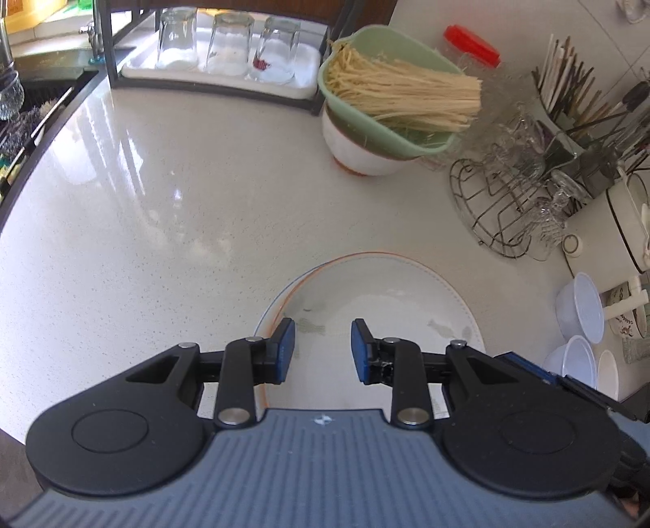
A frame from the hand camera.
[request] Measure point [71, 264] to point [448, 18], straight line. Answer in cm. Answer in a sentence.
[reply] distance from point [71, 264] to point [448, 18] is roughly 56.5cm
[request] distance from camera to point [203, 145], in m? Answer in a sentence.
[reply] From the viewpoint of this photo, point [203, 145] is 0.289m away.
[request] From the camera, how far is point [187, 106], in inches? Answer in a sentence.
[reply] In this image, the depth of point [187, 106] is roughly 12.0in.
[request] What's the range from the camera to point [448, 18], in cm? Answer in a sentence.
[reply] The camera sees point [448, 18] at a depth of 32.9cm.
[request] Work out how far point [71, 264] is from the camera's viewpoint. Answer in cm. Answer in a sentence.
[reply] The distance between the lens and point [71, 264] is 19.6cm.
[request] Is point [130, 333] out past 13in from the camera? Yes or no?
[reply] no
